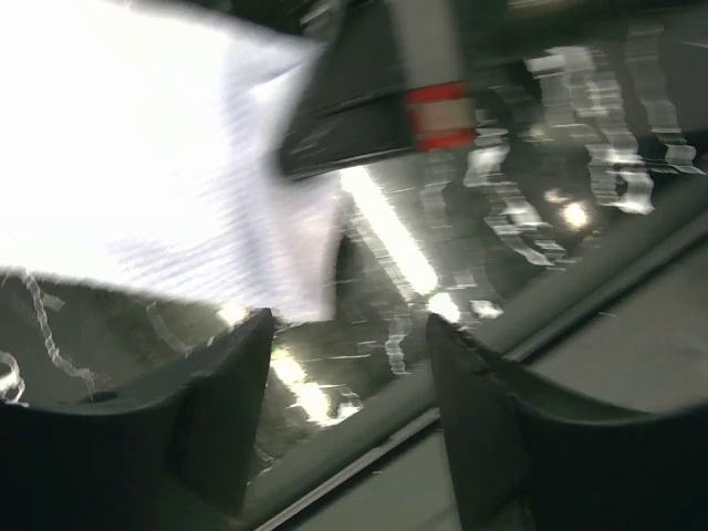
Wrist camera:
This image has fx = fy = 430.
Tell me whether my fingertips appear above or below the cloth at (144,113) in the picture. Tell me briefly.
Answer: The fingertips appear below the cloth at (144,113) in the picture.
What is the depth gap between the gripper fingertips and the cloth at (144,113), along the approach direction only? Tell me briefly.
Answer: About 104 mm, forward only.
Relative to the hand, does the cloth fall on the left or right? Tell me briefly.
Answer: Confirmed: left.
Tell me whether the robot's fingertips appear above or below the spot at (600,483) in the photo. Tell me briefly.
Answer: In the photo, the robot's fingertips are above the spot at (600,483).
